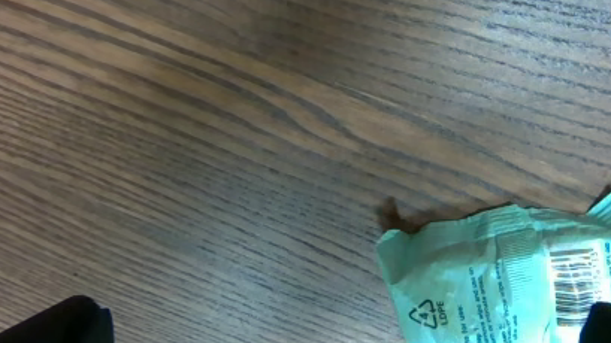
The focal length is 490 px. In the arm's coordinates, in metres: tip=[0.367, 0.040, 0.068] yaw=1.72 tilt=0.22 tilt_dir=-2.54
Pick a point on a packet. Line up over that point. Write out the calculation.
Packet: pixel (499, 278)
Where the gripper would land: (355, 196)
Offset right in the picture ~ 0.047 m
Offset up in the picture ~ -0.018 m
Picture right, in the arm's axes = (cos(yaw), sin(yaw)) = (cos(1.72), sin(1.72)) = (-0.149, 0.989)
Picture up, in the arm's axes = (-sin(yaw), cos(yaw)) = (-0.989, -0.149)
Move = offset right * picture right + offset up * picture up = 0.047 * (-0.149, 0.989) + (-0.018) * (-0.989, -0.149) = (0.011, 0.049) m
New position = tip + move = (0.367, 0.040) + (0.011, 0.049) = (0.378, 0.089) m
Length of the move = sqrt(0.011**2 + 0.049**2) = 0.050 m
Lined up before the move (within 0.02 m)? 0.050 >= 0.02, so no
